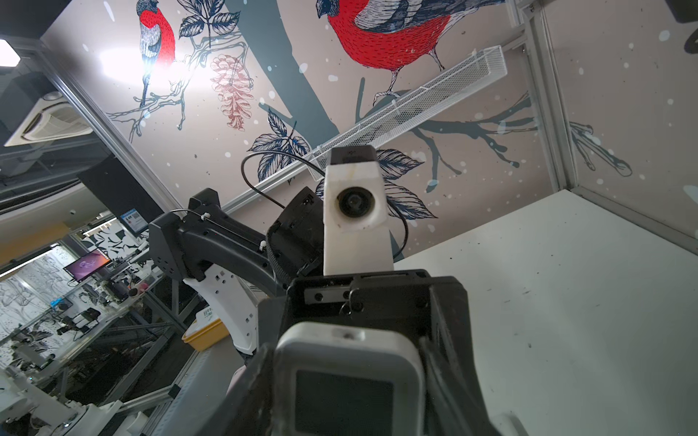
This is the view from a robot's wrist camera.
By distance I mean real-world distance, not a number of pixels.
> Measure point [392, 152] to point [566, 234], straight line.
approx. 41.1 centimeters
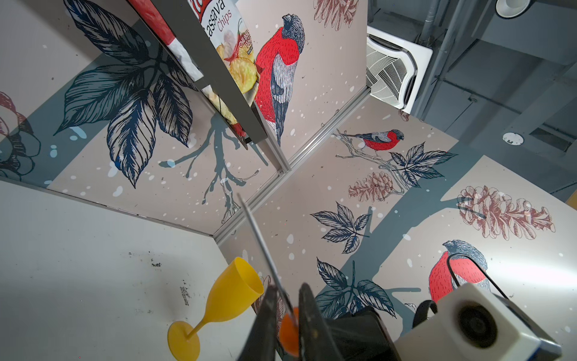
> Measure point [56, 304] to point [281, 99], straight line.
approx. 64.2 centimeters
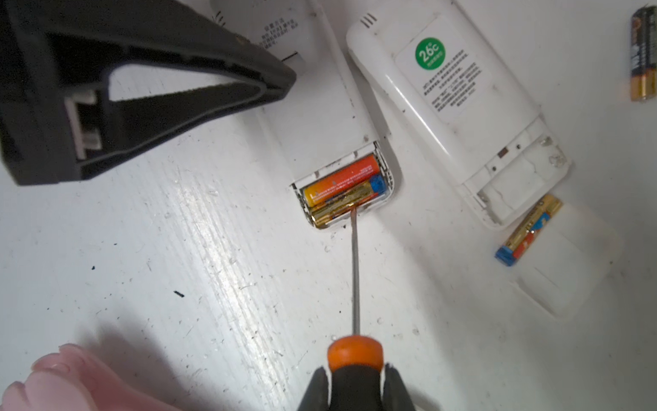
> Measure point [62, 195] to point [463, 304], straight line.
approx. 24.1 centimeters
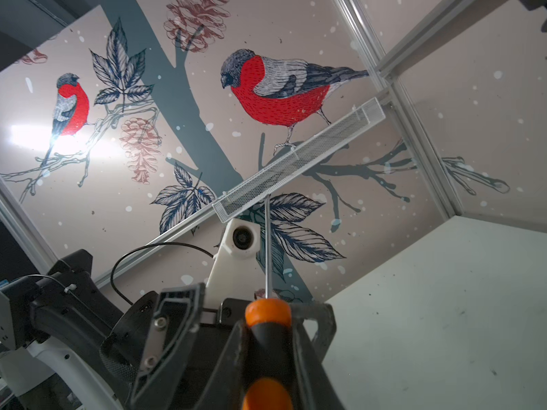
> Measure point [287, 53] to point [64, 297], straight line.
approx. 66.5 centimeters
